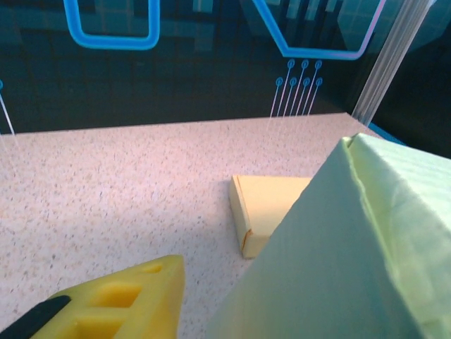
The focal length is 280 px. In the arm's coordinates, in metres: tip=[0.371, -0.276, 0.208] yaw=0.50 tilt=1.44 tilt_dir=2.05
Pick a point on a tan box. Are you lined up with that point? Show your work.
Tan box: at (262, 200)
Where the gripper would land if lowered straight down: below the image
Error right in the image ≈ 0.064 m
Error up in the image ≈ 0.209 m
Image right, in the arm's axes = (cos(yaw), sin(yaw)) = (cos(0.50), sin(0.50)) = (0.878, 0.479)
Image up, in the arm's axes = (-sin(yaw), cos(yaw)) = (-0.479, 0.878)
Move = error right × image right + error up × image up = 0.064 × (0.878, 0.479) + 0.209 × (-0.479, 0.878) = (-0.044, 0.214) m
Target = tip + move = (0.371, -0.276) + (-0.044, 0.214) = (0.327, -0.062) m
Length of the move = √((-0.044)² + 0.214²) = 0.218 m
Lined up (within 0.02 m)? 0.218 ≥ 0.02, so no
